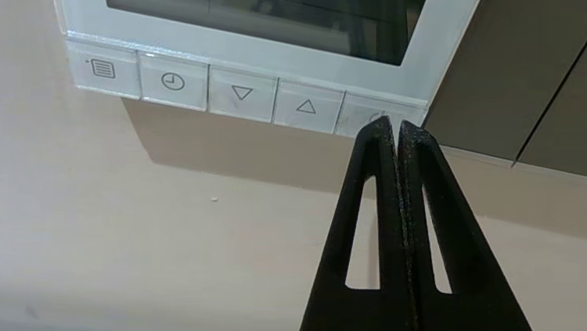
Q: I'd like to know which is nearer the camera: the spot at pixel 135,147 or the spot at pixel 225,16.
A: The spot at pixel 225,16.
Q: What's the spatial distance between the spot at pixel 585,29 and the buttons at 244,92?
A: 81 mm.
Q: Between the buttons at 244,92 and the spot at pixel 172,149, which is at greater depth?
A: The spot at pixel 172,149.
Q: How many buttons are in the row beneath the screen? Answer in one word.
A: Five
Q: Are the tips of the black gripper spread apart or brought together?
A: The gripper's tips are brought close together, nearly shut.
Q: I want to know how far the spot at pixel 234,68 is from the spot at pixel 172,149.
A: 58 mm.
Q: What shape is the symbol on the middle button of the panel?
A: It is a triangle pointing downward.
